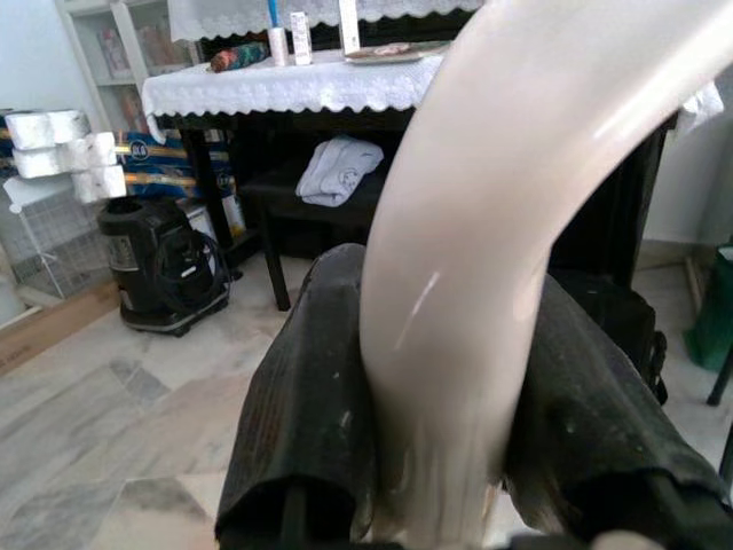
(1) What's the range from the camera to point (480,193) in centimeters? A rough figure will do. Digits only.
Solution: 7
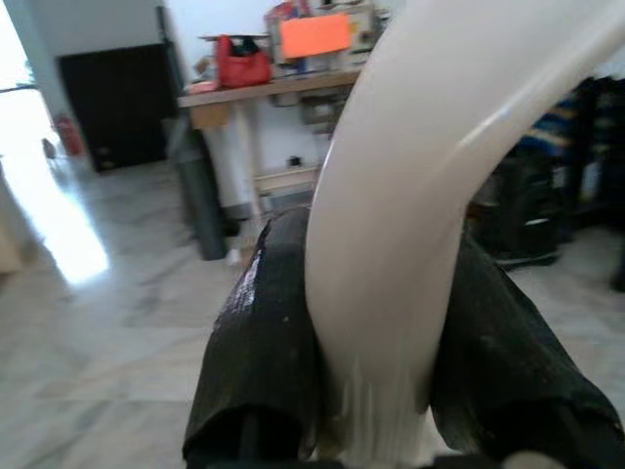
(2) What's the range from the camera to point (431,175) in centimeters? A rough figure will do. Digits only.
Solution: 7
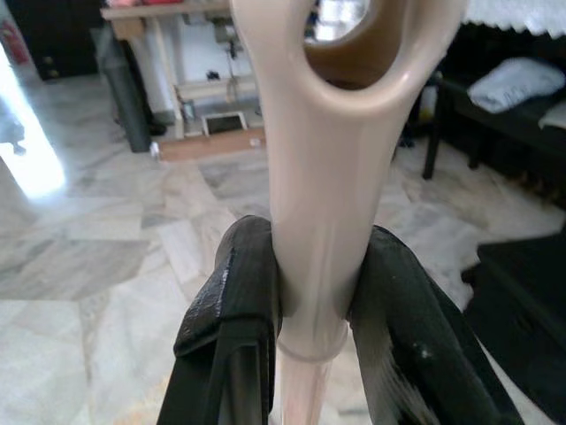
(3) What's the range from the camera to point (298,204) in centimeters? A rough figure will do. Digits only.
Solution: 7
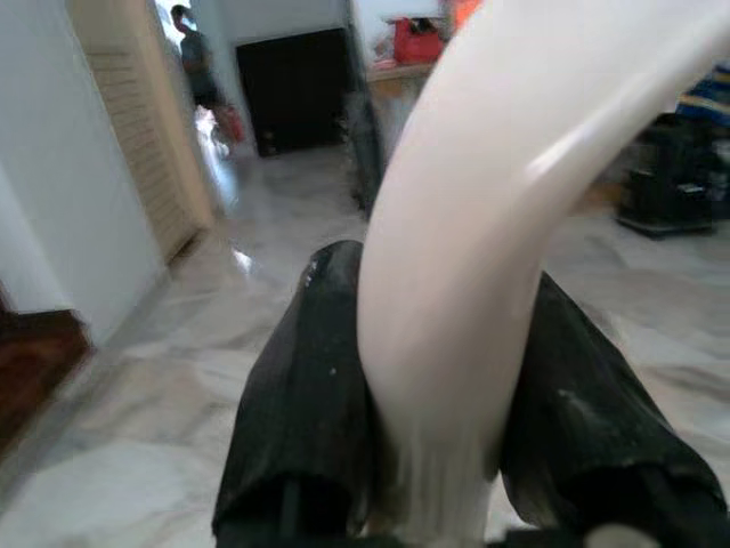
(4) What's the range from the camera to point (542,110) in centimeters? A rough figure will do. Digits only.
Solution: 7
